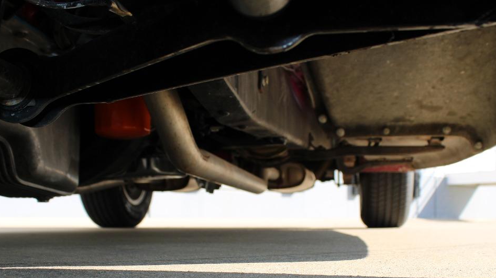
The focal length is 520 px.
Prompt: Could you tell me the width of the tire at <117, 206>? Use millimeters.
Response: About 206 mm.

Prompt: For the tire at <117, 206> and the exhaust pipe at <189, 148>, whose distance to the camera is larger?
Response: The tire, by depth.

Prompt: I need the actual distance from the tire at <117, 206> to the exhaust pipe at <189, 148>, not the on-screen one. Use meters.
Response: 1.433 m or so.

